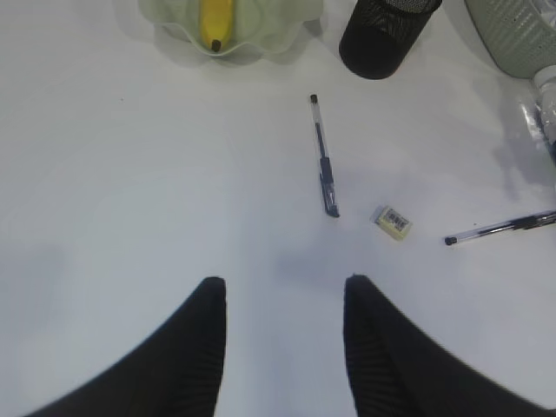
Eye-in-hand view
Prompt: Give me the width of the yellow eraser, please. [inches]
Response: Approx. 1.3 inches.

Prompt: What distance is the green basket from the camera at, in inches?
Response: Approx. 20.5 inches.

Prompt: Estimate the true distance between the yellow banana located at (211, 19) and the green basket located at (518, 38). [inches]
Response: Approx. 14.5 inches.

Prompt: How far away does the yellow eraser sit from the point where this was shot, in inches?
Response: Approx. 17.2 inches.

